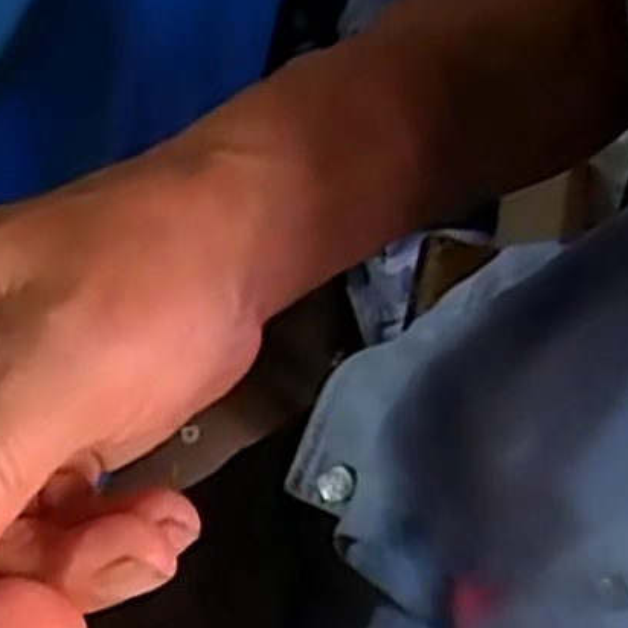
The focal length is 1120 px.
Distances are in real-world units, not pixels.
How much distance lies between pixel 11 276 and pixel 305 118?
93mm

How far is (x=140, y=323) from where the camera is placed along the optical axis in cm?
22.4

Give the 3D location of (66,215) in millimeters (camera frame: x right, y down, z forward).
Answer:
(-52, -21, 234)

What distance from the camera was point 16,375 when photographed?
21.4 centimetres

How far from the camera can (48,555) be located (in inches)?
9.18

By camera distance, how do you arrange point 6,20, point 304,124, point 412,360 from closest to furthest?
point 304,124 → point 412,360 → point 6,20

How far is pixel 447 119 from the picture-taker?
334mm

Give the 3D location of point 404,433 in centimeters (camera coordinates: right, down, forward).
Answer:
(3.4, 4.5, 42.5)

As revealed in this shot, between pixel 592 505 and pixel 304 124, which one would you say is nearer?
pixel 304 124

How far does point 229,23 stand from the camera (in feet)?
2.829

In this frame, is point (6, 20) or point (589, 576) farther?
point (6, 20)

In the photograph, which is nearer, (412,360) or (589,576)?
(589,576)

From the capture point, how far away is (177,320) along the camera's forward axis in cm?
23.0

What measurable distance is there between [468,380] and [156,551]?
22.2cm

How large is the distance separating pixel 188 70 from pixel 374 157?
515 mm

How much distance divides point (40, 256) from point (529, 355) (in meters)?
0.247

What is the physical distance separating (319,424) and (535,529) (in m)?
0.106

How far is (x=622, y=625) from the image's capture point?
353 millimetres

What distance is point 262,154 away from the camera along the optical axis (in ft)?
0.878

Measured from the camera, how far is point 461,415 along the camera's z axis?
1.393ft

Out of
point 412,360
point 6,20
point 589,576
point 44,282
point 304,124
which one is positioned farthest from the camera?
point 6,20

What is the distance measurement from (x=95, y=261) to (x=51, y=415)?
0.032m

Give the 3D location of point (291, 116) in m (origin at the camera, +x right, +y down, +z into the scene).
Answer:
(-0.006, -0.049, 0.281)
